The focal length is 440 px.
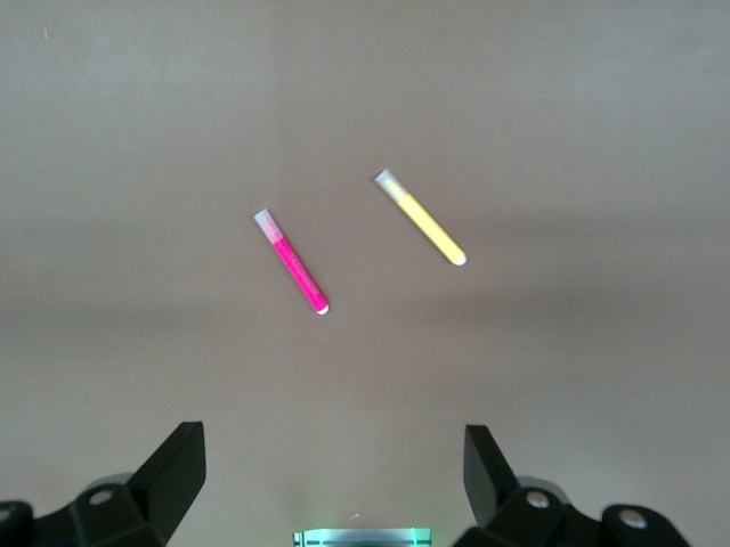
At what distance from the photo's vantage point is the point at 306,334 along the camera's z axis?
1.704ft

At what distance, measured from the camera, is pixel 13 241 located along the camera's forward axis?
0.479m

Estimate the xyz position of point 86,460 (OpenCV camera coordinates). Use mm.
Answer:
(-371, 245, 576)

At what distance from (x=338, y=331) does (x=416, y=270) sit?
0.116 m

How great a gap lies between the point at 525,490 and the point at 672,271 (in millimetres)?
502

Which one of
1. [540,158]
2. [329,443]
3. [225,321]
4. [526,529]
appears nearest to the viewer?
[526,529]

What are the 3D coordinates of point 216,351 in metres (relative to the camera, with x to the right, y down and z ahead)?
(-0.181, 0.091, 0.525)

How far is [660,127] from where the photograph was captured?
0.447 m

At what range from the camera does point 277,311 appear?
1.672ft

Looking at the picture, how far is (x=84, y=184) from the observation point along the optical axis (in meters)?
0.460

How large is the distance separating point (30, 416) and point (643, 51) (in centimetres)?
81.0

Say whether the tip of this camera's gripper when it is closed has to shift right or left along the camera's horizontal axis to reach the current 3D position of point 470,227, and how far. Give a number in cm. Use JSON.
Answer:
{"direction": "right", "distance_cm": 12.2}

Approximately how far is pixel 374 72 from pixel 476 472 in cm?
39.4

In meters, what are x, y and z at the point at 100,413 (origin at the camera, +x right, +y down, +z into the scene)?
(-0.337, 0.174, 0.552)

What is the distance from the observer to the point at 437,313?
1.682 ft

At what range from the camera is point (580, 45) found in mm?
423

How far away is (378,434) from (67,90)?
514 millimetres

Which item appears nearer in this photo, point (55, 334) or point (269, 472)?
point (55, 334)

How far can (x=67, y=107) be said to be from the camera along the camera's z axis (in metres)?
0.436

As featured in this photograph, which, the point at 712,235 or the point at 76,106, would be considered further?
the point at 712,235

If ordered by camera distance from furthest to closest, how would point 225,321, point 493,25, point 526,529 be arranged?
1. point 225,321
2. point 493,25
3. point 526,529

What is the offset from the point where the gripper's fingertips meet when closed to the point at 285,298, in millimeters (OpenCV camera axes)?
(-83, -34, 341)

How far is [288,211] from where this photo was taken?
47.2cm

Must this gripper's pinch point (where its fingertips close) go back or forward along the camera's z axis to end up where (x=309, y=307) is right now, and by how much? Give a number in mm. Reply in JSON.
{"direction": "forward", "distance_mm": 344}

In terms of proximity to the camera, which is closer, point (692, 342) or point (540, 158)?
point (540, 158)

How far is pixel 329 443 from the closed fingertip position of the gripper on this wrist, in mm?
439

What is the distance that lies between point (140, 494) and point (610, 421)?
23.62 inches
